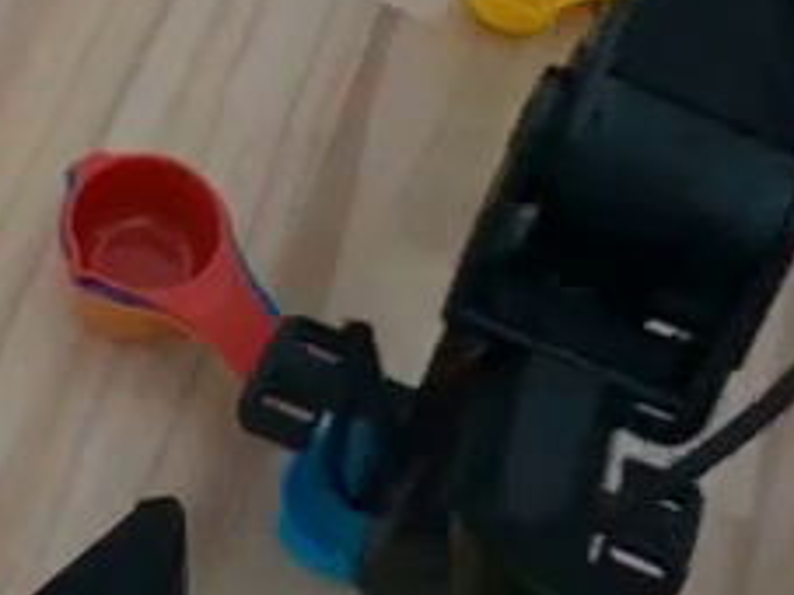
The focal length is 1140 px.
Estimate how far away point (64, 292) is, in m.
0.584
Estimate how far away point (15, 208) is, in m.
0.599
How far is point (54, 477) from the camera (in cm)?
54.4
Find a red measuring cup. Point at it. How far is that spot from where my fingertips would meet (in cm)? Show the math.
Where the fingertips would meet: pixel (336, 565), depth ≈ 11.0 cm
Red measuring cup: pixel (159, 267), depth ≈ 57.6 cm
Ahead = object depth − fingertip depth = 57.6 − 11.0 = 46.6 cm
Right of the fingertips ≈ -4.7 cm
Down from the fingertips ≈ -7.0 cm
Distance = √(ahead² + right² + down²) = √(46.6² + (-4.7)² + (-7.0)²) = 47.4 cm
